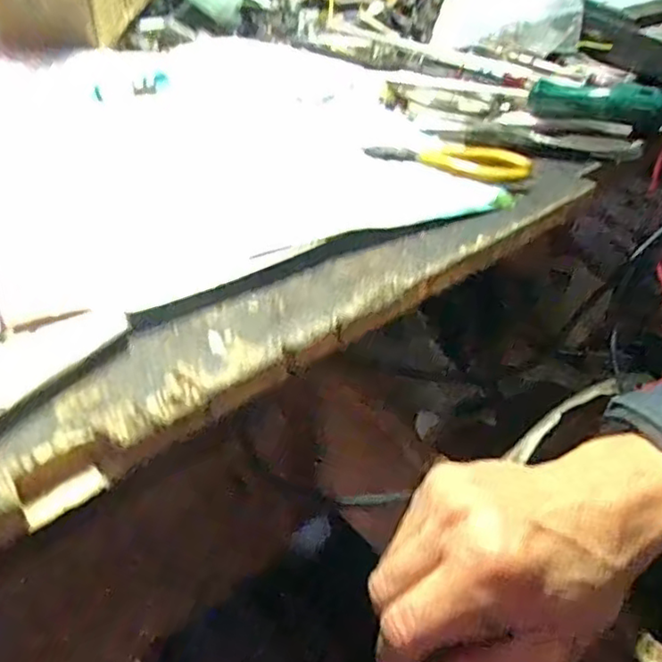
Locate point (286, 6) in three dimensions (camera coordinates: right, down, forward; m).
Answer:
(-0.041, -0.303, 0.625)

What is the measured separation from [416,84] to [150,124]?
208mm

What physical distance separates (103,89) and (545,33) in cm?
36.5

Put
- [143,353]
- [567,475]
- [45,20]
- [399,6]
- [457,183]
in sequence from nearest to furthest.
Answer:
[143,353] → [567,475] → [457,183] → [45,20] → [399,6]

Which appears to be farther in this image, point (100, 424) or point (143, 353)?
point (143, 353)

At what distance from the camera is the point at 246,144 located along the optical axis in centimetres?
51.3

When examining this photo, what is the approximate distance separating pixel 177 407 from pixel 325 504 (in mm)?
410

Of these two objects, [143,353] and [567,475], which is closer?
[143,353]

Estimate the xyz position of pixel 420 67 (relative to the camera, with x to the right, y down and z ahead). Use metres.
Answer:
(0.073, -0.215, 0.544)

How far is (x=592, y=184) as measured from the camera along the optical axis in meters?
0.42

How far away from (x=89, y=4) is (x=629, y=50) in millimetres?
437

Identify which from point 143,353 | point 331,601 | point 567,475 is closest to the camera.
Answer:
point 143,353

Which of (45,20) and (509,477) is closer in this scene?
(509,477)

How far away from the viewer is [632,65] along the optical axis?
21.73 inches

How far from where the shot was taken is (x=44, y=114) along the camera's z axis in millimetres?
472

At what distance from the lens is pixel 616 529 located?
291 millimetres

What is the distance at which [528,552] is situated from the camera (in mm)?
261

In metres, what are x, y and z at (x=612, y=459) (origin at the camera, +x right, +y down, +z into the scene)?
(0.136, 0.062, 0.323)

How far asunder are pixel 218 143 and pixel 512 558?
1.247 feet

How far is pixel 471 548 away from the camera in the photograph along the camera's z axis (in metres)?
0.26

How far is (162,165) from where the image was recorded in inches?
19.97

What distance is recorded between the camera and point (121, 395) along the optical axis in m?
0.27

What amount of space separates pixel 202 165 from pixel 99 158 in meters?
0.07
